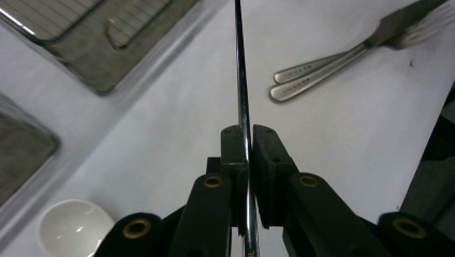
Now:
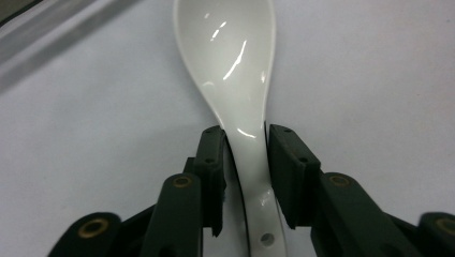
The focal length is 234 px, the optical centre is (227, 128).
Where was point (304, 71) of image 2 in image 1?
hidden
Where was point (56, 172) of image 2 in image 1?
out of view
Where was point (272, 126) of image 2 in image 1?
on the gripper
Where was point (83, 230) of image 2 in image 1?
on the gripper
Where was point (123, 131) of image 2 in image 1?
out of view
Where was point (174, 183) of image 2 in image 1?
on the gripper
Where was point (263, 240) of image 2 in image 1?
out of view
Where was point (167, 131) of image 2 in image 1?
out of view
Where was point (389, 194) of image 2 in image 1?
out of view
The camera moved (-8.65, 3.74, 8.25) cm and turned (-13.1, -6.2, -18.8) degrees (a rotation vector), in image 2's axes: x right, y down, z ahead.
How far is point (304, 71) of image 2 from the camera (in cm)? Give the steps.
Match in image 1: hidden, so can't triangulate
Depth by eye ≈ 11.2 cm
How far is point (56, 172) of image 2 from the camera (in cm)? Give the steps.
Match in image 1: out of view, so can't triangulate
Depth by eye ≈ 10.7 cm
